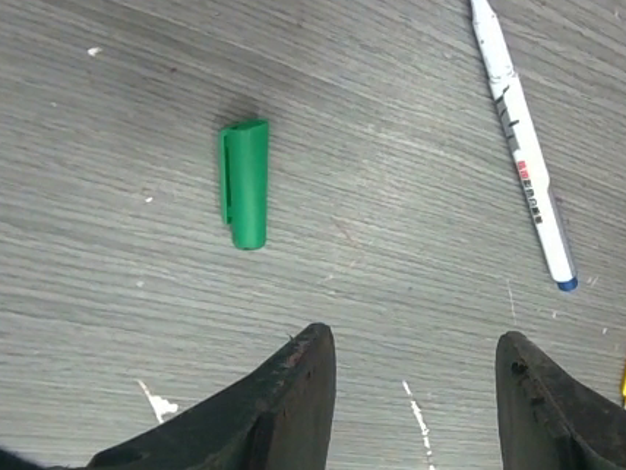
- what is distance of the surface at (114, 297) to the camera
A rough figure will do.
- 9 inches
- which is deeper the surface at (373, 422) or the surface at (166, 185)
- the surface at (373, 422)
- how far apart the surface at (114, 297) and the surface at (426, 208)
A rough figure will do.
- 4 inches
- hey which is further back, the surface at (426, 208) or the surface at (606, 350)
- the surface at (606, 350)
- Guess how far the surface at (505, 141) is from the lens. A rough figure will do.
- 9 inches
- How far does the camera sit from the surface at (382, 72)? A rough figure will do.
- 8 inches
